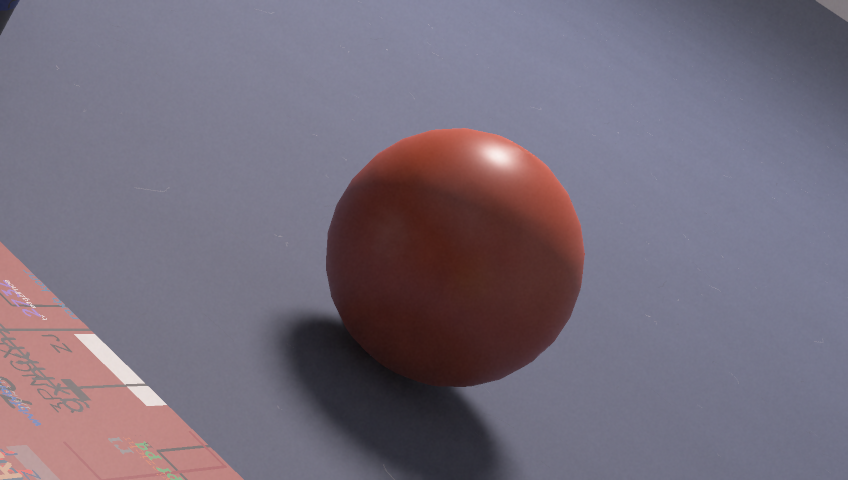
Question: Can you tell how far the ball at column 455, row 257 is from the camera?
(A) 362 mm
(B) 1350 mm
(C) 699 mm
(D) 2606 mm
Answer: A

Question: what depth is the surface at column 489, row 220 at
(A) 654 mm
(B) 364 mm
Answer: B

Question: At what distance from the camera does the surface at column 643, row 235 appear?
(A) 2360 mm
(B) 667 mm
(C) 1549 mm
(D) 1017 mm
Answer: B

